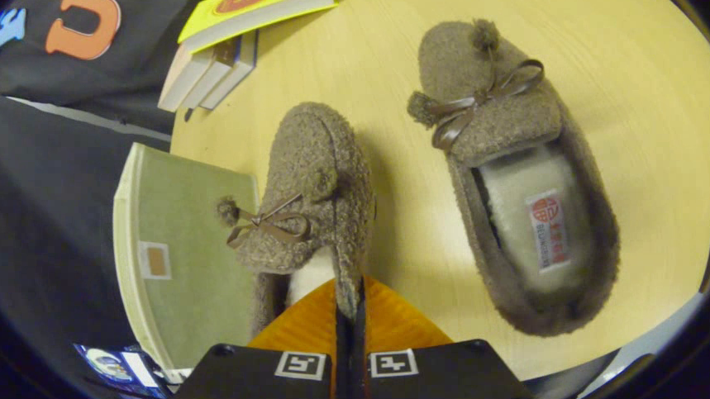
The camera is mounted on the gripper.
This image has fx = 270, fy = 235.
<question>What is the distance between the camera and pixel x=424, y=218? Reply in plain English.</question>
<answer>Roughly 8.9 in from the viewpoint.</answer>
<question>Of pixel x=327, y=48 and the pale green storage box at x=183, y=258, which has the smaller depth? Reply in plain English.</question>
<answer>I'd say the pale green storage box at x=183, y=258.</answer>
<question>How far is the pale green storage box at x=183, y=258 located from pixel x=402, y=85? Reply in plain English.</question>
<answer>Just about 11.5 in.</answer>
